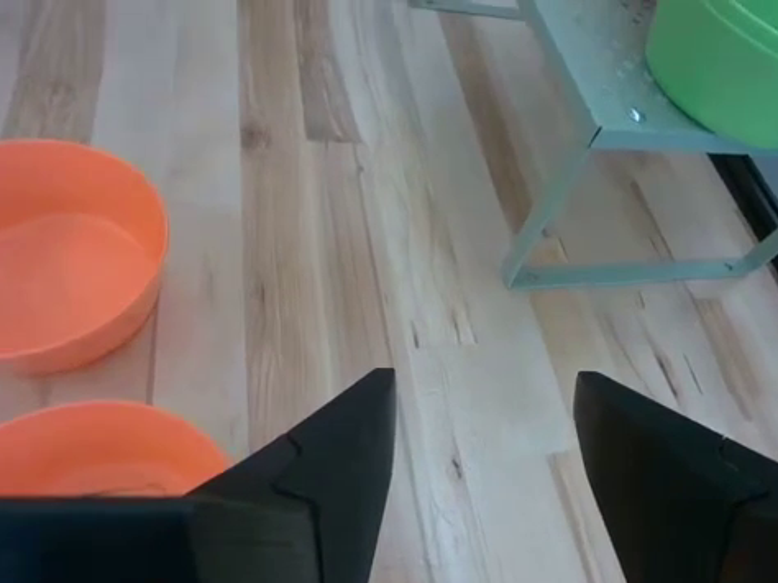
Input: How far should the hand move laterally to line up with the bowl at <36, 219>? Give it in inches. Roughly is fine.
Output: My estimate is 9 inches to the left.
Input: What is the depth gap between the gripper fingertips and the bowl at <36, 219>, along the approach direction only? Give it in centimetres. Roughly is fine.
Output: 19 centimetres or so.
